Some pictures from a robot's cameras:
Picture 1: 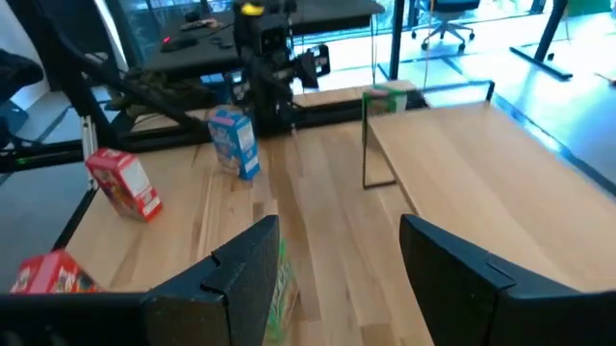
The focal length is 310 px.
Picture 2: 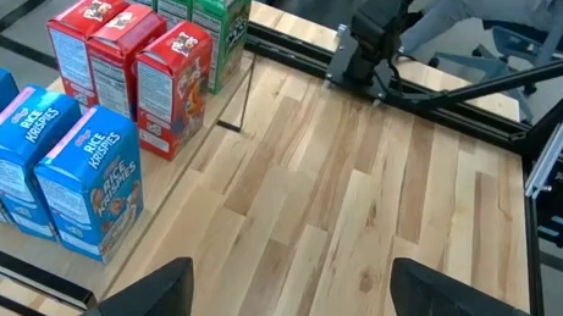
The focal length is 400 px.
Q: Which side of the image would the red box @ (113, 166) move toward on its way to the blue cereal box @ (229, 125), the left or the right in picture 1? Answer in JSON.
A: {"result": "right"}
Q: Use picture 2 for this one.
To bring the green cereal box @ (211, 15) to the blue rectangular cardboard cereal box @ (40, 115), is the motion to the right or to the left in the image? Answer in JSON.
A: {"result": "left"}
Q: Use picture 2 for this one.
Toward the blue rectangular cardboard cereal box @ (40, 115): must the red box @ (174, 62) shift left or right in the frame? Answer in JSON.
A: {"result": "left"}
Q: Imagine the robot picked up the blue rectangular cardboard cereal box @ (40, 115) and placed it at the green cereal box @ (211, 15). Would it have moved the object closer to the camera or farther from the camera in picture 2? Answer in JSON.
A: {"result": "farther"}
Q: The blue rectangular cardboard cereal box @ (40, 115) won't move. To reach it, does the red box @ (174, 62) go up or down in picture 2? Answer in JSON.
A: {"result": "down"}
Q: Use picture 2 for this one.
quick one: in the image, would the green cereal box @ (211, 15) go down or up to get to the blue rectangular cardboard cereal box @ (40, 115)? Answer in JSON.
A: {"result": "down"}
